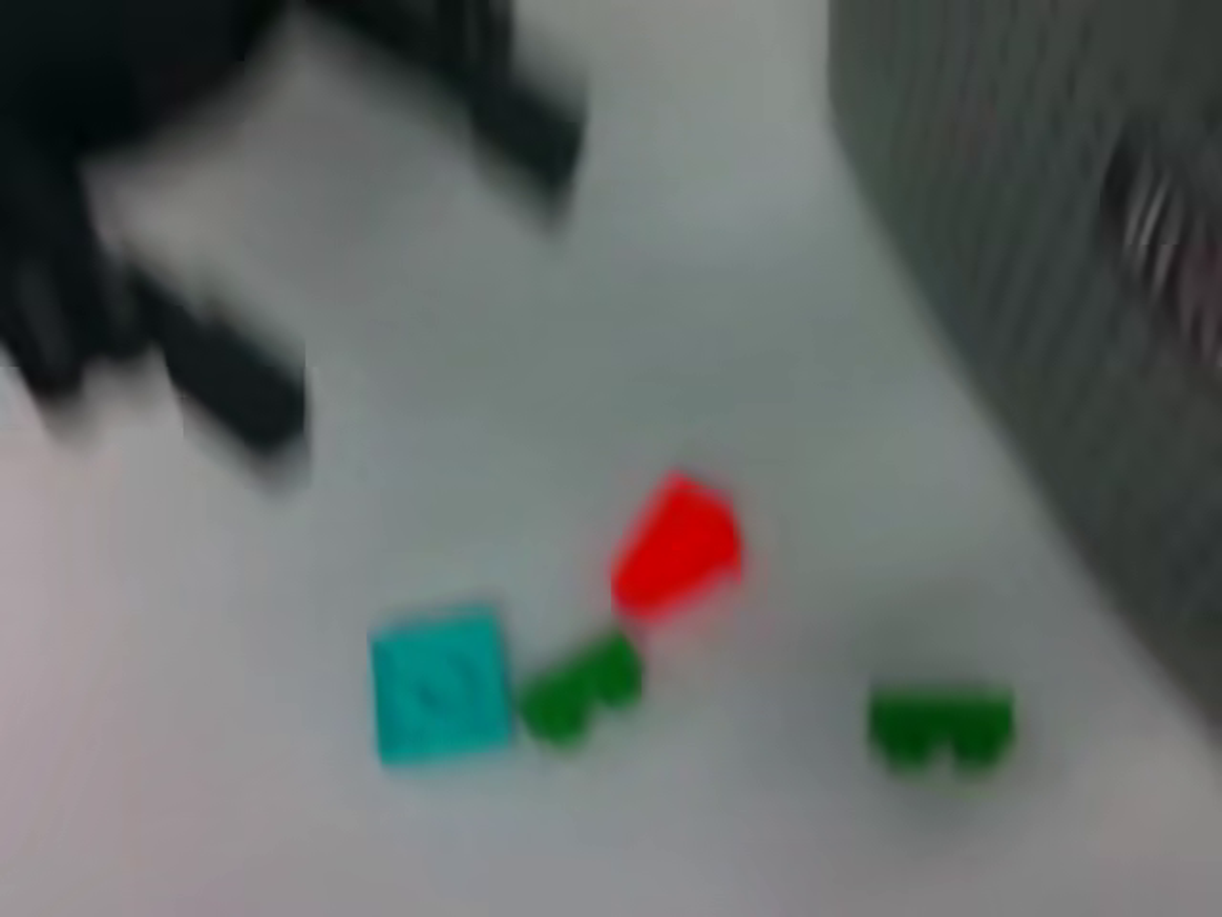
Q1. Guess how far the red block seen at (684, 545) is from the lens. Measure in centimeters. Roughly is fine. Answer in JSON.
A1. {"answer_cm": 28}

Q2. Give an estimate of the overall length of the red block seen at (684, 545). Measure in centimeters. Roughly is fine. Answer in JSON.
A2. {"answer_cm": 4}

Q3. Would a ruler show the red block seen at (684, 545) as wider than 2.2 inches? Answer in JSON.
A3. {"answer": false}

